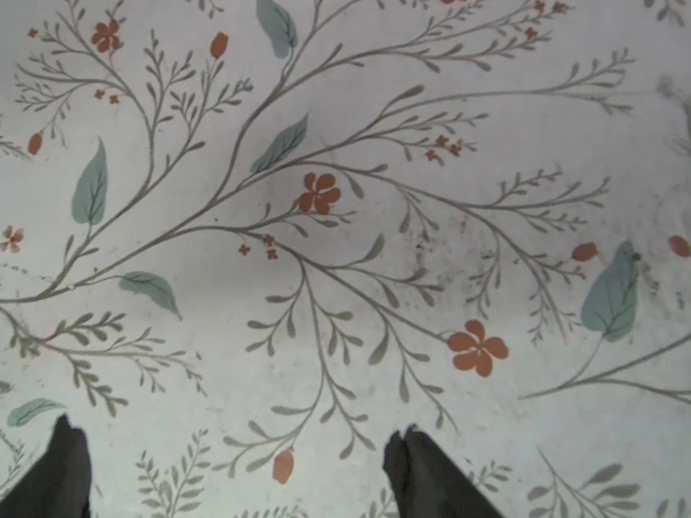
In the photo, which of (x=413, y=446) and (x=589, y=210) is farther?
(x=589, y=210)

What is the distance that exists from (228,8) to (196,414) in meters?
0.150

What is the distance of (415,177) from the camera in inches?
6.84

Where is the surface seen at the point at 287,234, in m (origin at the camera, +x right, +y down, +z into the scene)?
(-0.023, -0.009, 0.169)

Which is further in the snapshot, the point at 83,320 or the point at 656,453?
the point at 656,453

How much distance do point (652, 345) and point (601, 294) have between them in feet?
0.072

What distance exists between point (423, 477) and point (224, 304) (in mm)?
99

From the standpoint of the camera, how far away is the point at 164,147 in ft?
0.534

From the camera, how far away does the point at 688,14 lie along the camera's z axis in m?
0.183

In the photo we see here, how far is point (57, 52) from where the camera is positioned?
0.514ft

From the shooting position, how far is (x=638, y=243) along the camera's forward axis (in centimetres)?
18.2

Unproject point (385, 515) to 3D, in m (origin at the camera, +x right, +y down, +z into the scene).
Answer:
(0.011, 0.083, 0.175)

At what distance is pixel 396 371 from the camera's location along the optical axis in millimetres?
174

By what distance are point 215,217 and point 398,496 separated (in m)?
0.105

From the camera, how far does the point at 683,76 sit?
183 millimetres

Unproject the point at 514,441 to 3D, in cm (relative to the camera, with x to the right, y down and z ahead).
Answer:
(5.5, 5.7, 17.9)

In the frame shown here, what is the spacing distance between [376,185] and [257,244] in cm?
5.0

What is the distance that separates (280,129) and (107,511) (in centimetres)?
15.1

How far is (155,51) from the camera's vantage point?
16.1 centimetres

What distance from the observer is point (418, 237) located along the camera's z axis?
0.174 meters

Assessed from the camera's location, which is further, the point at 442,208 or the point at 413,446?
the point at 442,208
